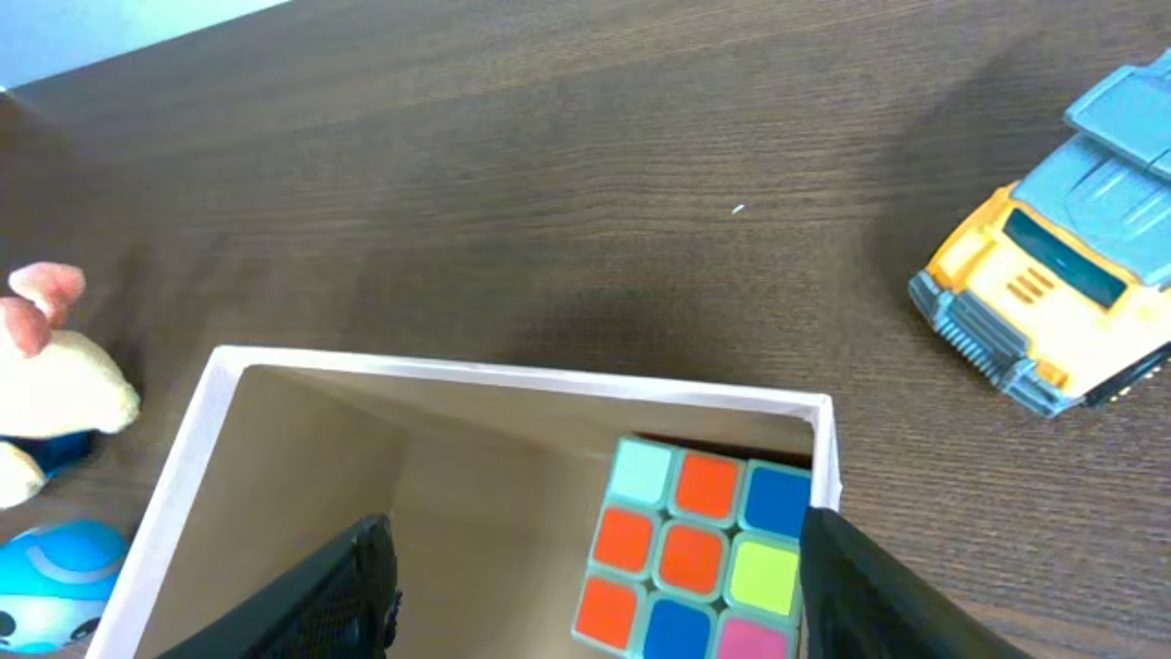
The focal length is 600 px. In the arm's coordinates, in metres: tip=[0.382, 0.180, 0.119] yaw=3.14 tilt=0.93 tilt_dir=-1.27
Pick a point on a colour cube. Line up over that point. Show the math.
Colour cube: pixel (692, 573)
Spot straight below the gripper: (681, 570)
Offset right in the picture ≈ 0.003 m
Offset up in the picture ≈ -0.001 m
Picture right, in the arm's axes = (cos(yaw), sin(yaw)) = (cos(3.14), sin(3.14)) = (-1.000, 0.002)
Picture up, in the arm's axes = (-sin(yaw), cos(yaw)) = (-0.002, -1.000)
Move = offset right * picture right + offset up * picture up = 0.003 * (-1.000, 0.002) + (-0.001) * (-0.002, -1.000) = (-0.003, 0.001) m
Target = tip + move = (0.382, 0.180) + (-0.003, 0.001) = (0.379, 0.181) m
Length of the move = sqrt((-0.003)^2 + 0.001^2) = 0.003 m
Lined up already (within 0.02 m)? 0.003 < 0.02, so yes
